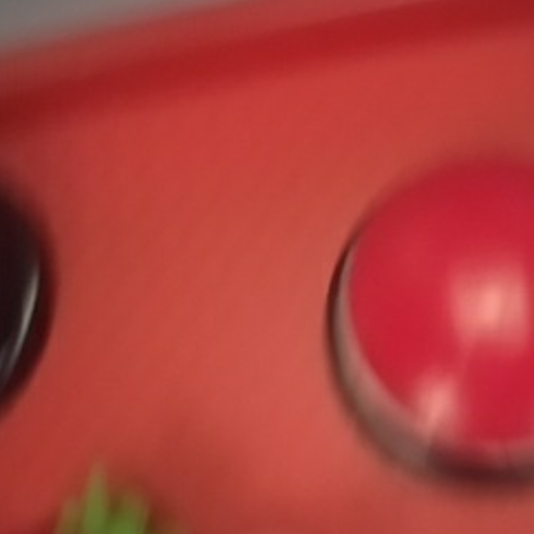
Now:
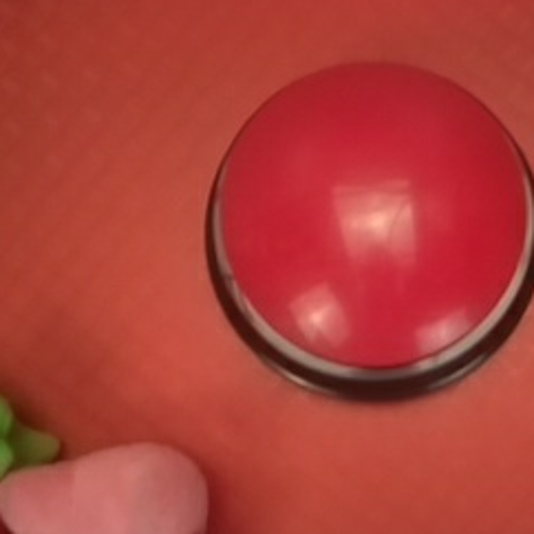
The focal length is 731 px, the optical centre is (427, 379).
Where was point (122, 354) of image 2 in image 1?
[248, 451]
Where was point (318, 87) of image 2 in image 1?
[434, 185]
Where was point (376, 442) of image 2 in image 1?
[502, 526]
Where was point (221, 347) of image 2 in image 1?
[344, 439]
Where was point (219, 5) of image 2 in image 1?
[324, 115]
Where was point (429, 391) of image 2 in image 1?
out of view
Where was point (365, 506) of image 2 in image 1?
out of view
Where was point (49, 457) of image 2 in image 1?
out of view
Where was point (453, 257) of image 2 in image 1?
out of view
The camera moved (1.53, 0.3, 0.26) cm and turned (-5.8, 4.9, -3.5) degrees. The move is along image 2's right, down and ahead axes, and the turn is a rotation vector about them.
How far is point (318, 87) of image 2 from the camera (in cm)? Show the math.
In image 1: (434, 185)
Lens distortion: small
With the camera's turn undone = (434, 185) rotated by (5.8, -4.9, 3.5) degrees = (385, 102)
Parallax in x = 385 − 318 = 67 px
Pixels from centre = 385 − 427 = -42 px
Depth = (focal length × move right − pixels from centre × move ahead) ÷ parallax = (731 × 1.53 − (-42) × 0.26) ÷ 67 = (1118.43 − (-10.92)) ÷ 67 = 1129.35 ÷ 67 = 16.9 cm
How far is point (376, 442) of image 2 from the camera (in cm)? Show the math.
In image 1: (502, 526)
Lens distortion: small
With the camera's turn undone = (502, 526) rotated by (5.8, -4.9, 3.5) degrees = (432, 452)
Parallax in x = 432 − 376 = 56 px
Pixels from centre = 432 − 427 = 5 px
Depth = (focal length × move right − pixels from centre × move ahead) ÷ parallax = (731 × 1.53 − 5 × 0.26) ÷ 56 = (1118.43 − 1.3) ÷ 56 = 1117.13 ÷ 56 = 19.9 cm
